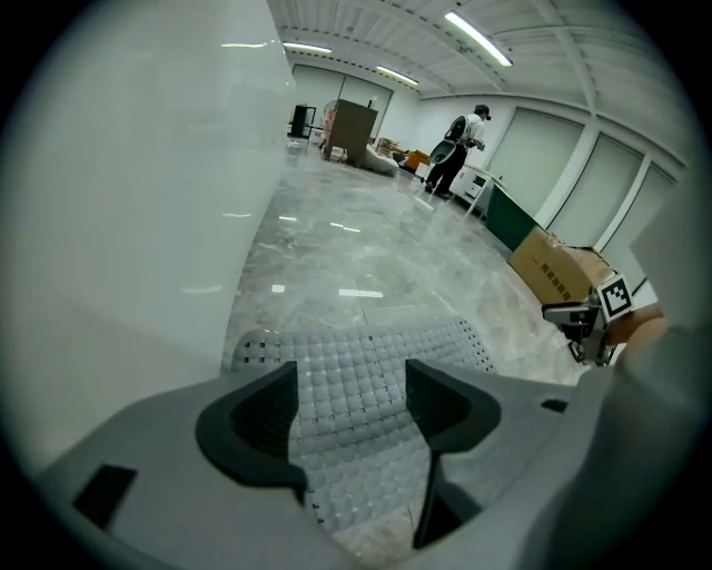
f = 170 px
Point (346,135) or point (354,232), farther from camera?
Point (346,135).
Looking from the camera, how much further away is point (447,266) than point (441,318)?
26.0 centimetres.
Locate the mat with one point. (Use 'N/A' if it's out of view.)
(366,341)
